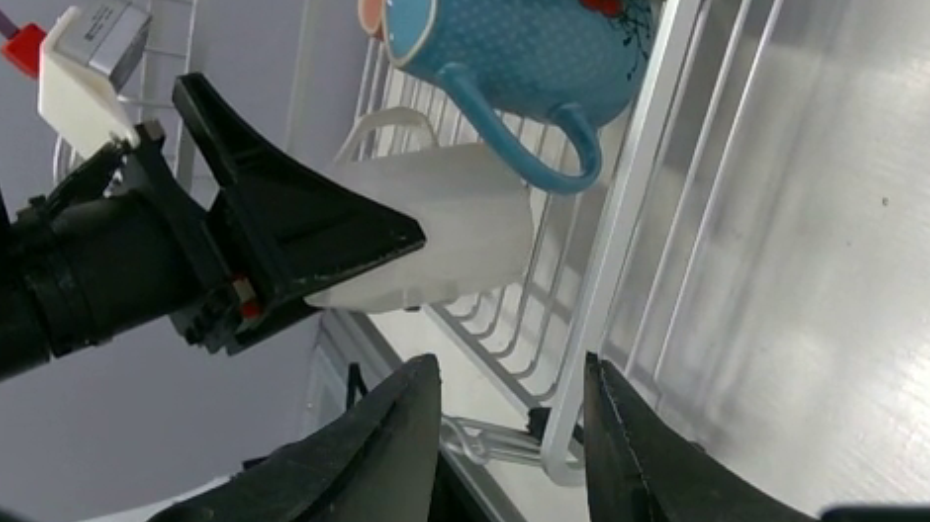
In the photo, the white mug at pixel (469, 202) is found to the left of the gripper.
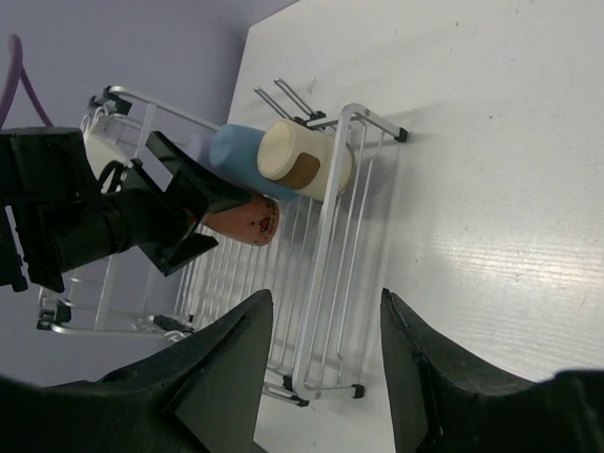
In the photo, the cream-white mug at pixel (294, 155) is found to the left of the gripper.
